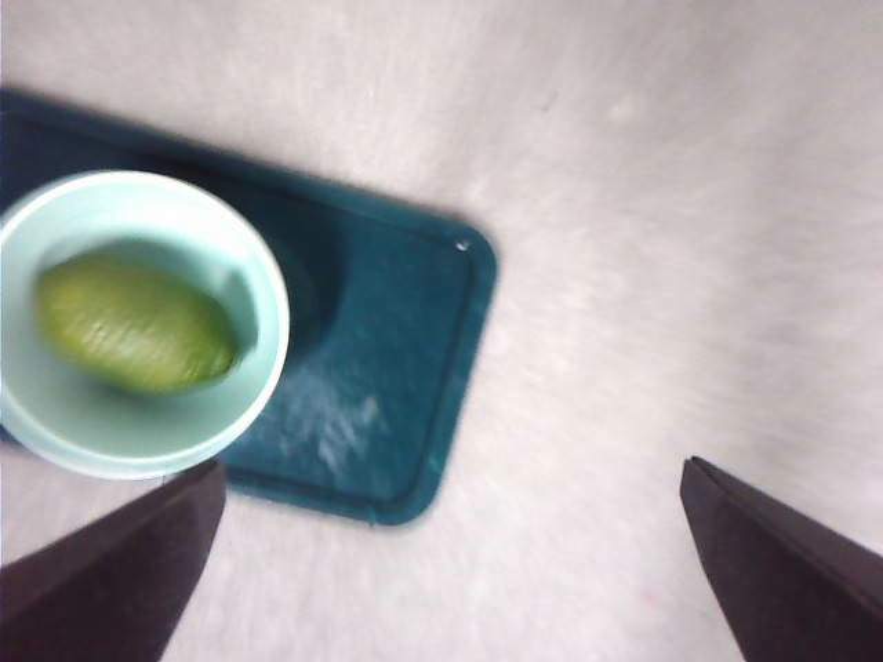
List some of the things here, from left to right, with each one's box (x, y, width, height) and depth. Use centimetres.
1. light green bowl: [0, 171, 290, 308], 26.1 cm
2. dark teal tray: [0, 91, 495, 433], 31.1 cm
3. green avocado: [36, 252, 201, 142], 25.4 cm

